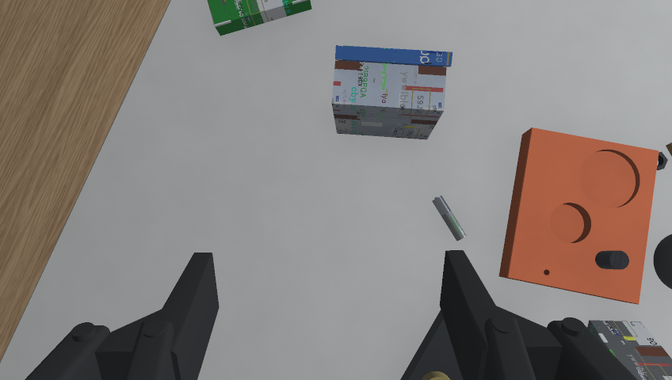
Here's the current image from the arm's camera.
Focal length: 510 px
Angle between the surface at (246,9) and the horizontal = 0 deg
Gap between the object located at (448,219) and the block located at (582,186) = 4 centimetres
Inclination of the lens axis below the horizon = 82 deg
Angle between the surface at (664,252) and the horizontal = 85 deg
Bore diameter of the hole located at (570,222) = 4 centimetres
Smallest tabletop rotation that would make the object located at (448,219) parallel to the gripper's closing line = 60 deg
